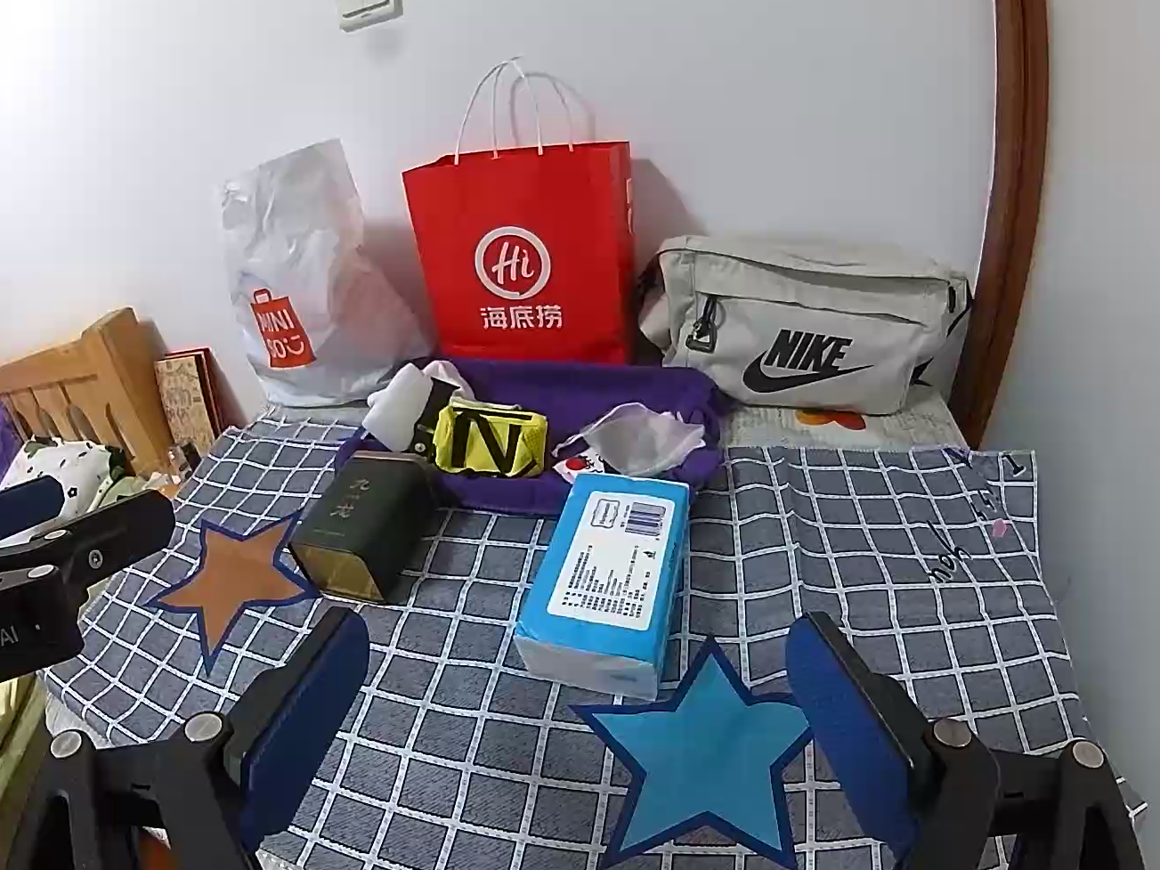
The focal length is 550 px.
Q1. Would a positive result for the width of the grey Nike bag @ x=782, y=321 minus the width of the blue tissue pack @ x=594, y=622 indicate a calculation mistake?
A1. No

Q2. If both were equally far from the lens, would the blue tissue pack @ x=594, y=622 block less of the view behind it than the grey Nike bag @ x=782, y=321?
A2. Yes

